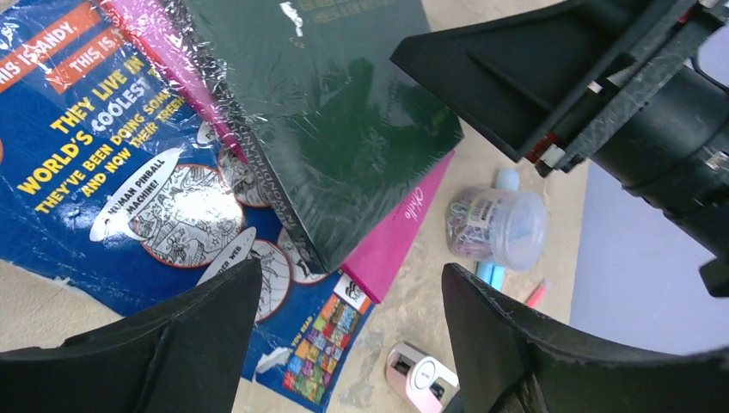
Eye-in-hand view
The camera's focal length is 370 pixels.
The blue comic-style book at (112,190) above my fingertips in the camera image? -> yes
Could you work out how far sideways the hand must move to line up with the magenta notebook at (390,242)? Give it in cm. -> 1.9 cm right
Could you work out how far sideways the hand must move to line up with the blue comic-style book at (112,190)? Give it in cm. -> 8.4 cm left
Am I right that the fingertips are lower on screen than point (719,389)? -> no
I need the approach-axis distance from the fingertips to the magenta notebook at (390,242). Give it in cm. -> approximately 4.5 cm
